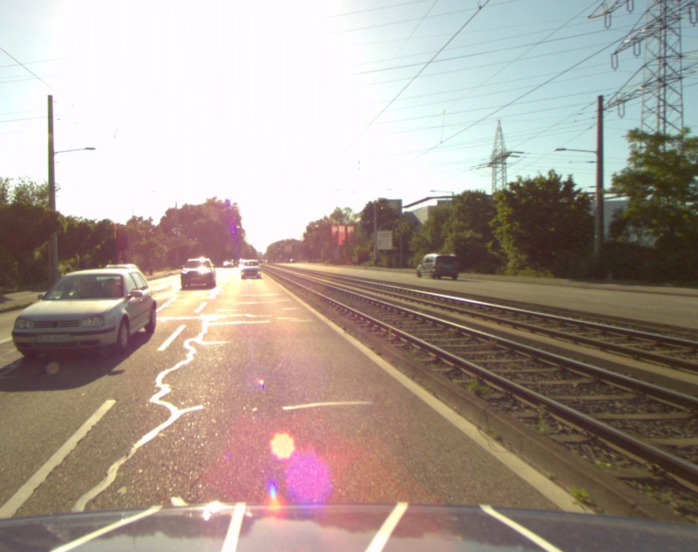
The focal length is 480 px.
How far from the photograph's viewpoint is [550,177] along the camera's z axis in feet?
129

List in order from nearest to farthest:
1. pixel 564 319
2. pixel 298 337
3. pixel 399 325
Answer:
pixel 298 337
pixel 399 325
pixel 564 319

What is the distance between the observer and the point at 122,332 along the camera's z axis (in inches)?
285

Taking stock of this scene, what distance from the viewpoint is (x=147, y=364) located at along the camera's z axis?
286 inches

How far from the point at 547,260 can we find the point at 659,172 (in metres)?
9.86

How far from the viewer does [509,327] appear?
40.1ft

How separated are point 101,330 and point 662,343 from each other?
10.0 m

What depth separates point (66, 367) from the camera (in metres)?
6.91

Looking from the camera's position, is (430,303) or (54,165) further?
(54,165)

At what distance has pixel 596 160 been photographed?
3395 centimetres

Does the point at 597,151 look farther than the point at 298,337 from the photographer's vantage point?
Yes

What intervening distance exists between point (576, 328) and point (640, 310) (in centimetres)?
543

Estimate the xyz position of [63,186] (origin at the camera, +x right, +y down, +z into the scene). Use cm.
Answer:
(-2050, -638, 3037)

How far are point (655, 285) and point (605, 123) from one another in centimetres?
1112

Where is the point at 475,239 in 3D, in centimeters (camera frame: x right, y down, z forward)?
(1188, -372, 5269)

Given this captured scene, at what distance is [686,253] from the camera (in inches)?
1180

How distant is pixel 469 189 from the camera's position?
7071 cm

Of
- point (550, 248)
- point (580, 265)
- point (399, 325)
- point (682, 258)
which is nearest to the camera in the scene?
point (399, 325)

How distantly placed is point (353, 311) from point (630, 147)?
25.4 meters

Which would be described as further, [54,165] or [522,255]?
[522,255]

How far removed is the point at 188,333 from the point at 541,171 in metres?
36.5

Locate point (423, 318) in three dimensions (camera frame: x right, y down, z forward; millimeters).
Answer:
(1894, 1199, 14603)

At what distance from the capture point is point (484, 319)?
1324 cm
